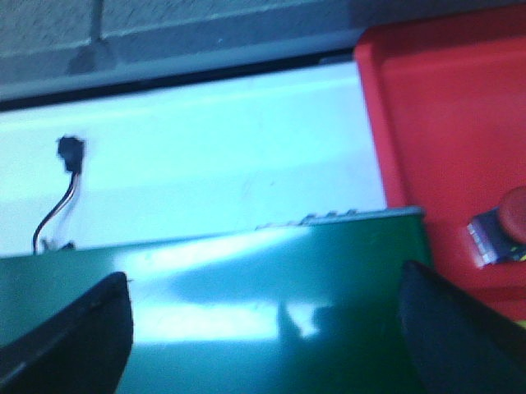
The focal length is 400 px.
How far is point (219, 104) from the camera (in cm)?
39.3
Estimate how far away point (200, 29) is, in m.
0.319
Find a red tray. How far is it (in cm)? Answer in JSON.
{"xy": [444, 122], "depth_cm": 34.4}
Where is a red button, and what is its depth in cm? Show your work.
Position in the image: (515, 212)
Opposite edges: (511, 190), (511, 237)
Size in pixels = 237 - 190 = 47 px
Real size ≈ 2.8 cm
Depth = focal length * real size / size in pixels = 400 * 2.8 / 47 = 23.8 cm
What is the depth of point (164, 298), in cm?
27.4
